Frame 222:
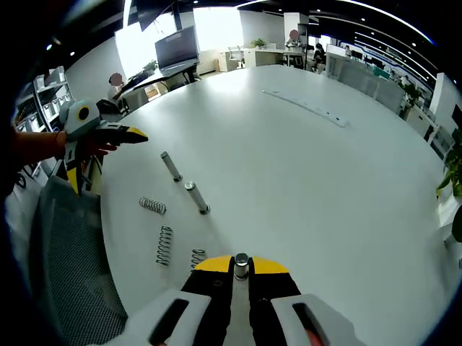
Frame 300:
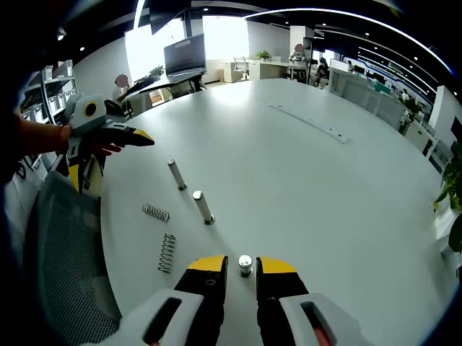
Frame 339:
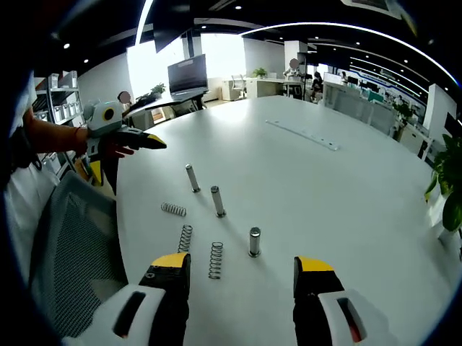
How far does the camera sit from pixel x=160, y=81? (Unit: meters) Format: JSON {"answer_m": 2.959}
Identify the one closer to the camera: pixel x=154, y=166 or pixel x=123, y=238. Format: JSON {"answer": "pixel x=123, y=238"}
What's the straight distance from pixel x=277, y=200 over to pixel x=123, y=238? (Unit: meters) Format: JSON {"answer_m": 0.297}
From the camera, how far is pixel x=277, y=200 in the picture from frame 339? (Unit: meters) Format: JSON {"answer_m": 0.265}
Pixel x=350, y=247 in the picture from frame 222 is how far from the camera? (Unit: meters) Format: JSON {"answer_m": 0.150}
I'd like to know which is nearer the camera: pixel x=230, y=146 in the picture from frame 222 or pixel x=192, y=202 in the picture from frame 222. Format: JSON {"answer": "pixel x=192, y=202 in the picture from frame 222"}
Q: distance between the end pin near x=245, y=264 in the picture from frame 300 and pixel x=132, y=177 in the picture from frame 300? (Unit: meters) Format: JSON {"answer_m": 0.299}
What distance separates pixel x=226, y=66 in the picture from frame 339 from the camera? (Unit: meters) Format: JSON {"answer_m": 3.676}
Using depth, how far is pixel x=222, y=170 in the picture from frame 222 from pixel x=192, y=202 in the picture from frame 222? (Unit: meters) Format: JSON {"answer_m": 0.071}
